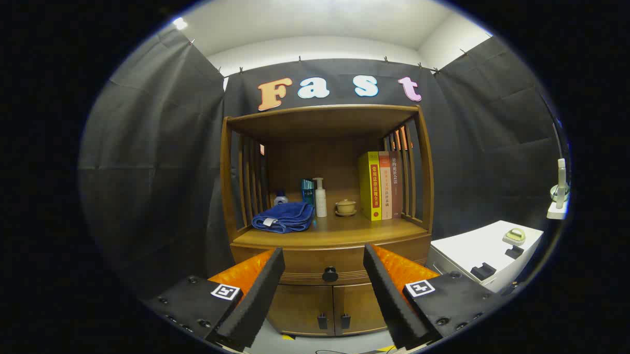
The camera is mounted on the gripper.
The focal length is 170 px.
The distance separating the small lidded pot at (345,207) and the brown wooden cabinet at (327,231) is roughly 20.6 centimetres.
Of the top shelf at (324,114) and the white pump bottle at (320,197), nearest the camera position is the top shelf.
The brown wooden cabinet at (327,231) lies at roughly 50.4 centimetres from the camera.
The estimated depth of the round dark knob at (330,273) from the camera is 33.9 centimetres.
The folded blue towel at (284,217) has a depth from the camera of 52.9 centimetres.
